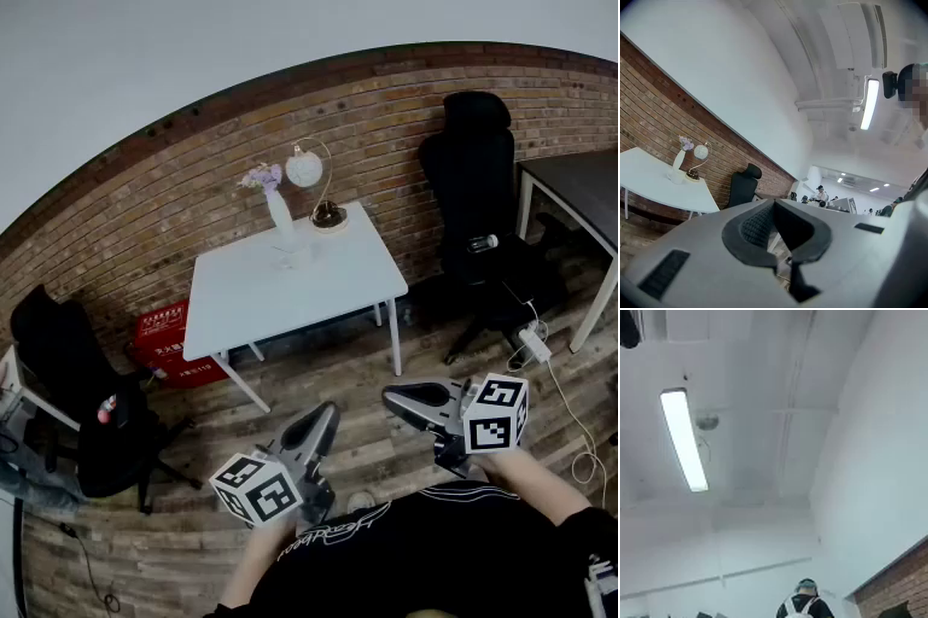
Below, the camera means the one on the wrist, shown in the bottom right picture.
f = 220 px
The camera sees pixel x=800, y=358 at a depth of 2.14m.
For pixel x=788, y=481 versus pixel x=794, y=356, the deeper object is pixel x=788, y=481.
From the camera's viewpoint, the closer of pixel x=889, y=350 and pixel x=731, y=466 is pixel x=889, y=350.
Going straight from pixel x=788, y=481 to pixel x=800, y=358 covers 1.78m.
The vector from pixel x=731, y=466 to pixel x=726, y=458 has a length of 0.16m.
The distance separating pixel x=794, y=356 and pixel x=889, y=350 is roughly 0.88m.
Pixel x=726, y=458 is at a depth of 3.02m.
